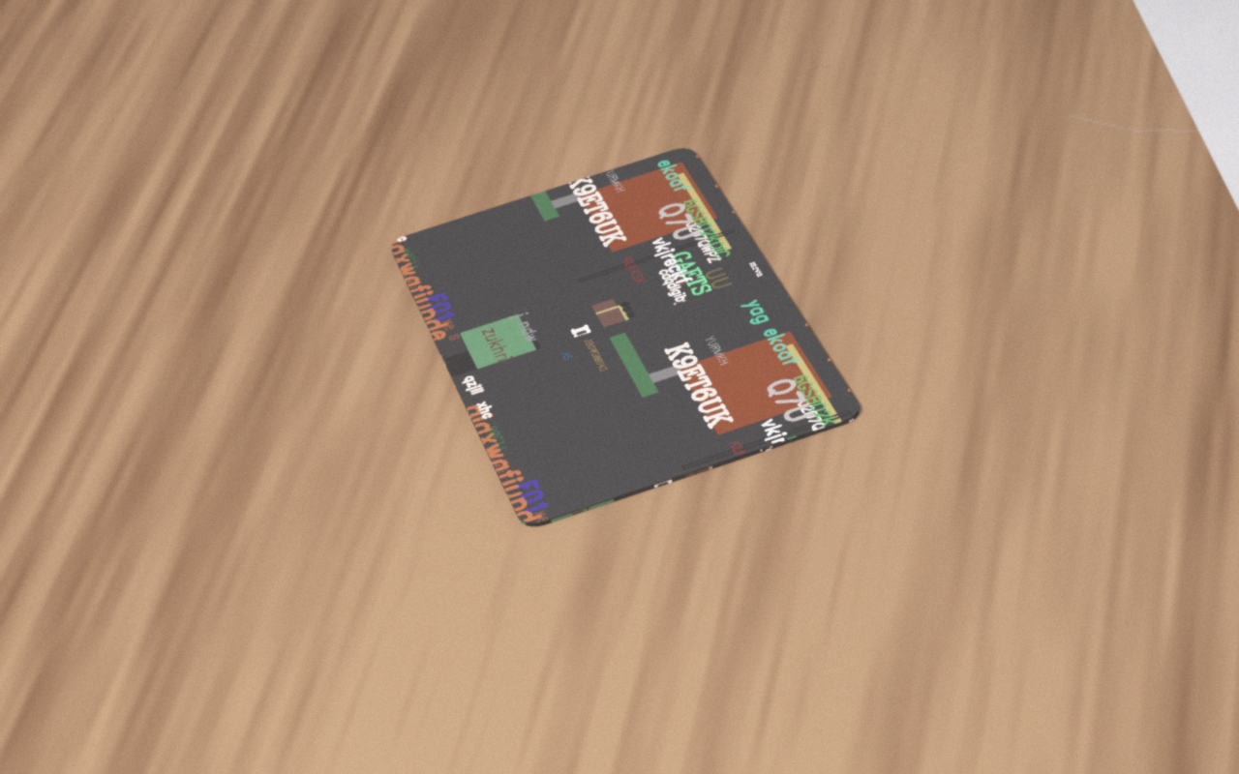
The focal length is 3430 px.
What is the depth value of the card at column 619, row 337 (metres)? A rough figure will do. 0.54 m
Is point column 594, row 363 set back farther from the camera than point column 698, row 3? nope
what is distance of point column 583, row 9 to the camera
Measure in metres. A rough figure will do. 0.63 m
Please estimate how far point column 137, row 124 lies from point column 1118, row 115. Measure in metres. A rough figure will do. 0.18 m
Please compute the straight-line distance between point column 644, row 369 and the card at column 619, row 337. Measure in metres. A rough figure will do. 0.01 m
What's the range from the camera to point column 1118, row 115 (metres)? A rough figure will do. 0.57 m
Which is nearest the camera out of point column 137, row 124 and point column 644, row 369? point column 644, row 369
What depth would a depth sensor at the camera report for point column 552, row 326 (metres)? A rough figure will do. 0.54 m
